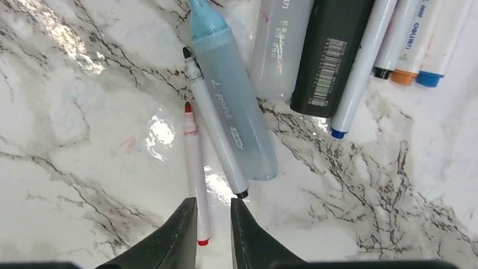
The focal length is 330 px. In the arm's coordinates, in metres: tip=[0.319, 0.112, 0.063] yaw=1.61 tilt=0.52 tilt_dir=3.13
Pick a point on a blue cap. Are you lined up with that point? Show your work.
Blue cap: pixel (426, 79)
Going straight down, the gripper lands at: (214, 167)
Gap right in the image ≈ 0.109 m
Gap up in the image ≈ 0.050 m
Image right, in the arm's axes = (cos(yaw), sin(yaw)) = (cos(1.61), sin(1.61)) = (-0.039, 0.999)
Image up, in the arm's axes = (-sin(yaw), cos(yaw)) = (-0.999, -0.039)
Move = gap right · image right + gap up · image up = 0.109 · (-0.039, 0.999) + 0.050 · (-0.999, -0.039) = (-0.054, 0.107) m
Goal = tip + move = (0.319, 0.112) + (-0.054, 0.107) = (0.265, 0.219) m
Length of the move = √((-0.054)² + 0.107²) = 0.120 m
Lined up (within 0.02 m)? 0.120 ≥ 0.02, so no
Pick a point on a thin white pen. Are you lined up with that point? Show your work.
Thin white pen: pixel (192, 139)
Going straight down, the gripper lands at: (214, 167)
Gap right in the image ≈ -0.011 m
Gap up in the image ≈ 0.018 m
Image right, in the arm's axes = (cos(yaw), sin(yaw)) = (cos(1.61), sin(1.61)) = (-0.039, 0.999)
Image up, in the arm's axes = (-sin(yaw), cos(yaw)) = (-0.999, -0.039)
Move = gap right · image right + gap up · image up = -0.011 · (-0.039, 0.999) + 0.018 · (-0.999, -0.039) = (-0.018, -0.012) m
Goal = tip + move = (0.319, 0.112) + (-0.018, -0.012) = (0.301, 0.100) m
Length of the move = √((-0.018)² + (-0.012)²) = 0.022 m
Lined up (within 0.02 m)? 0.022 ≥ 0.02, so no
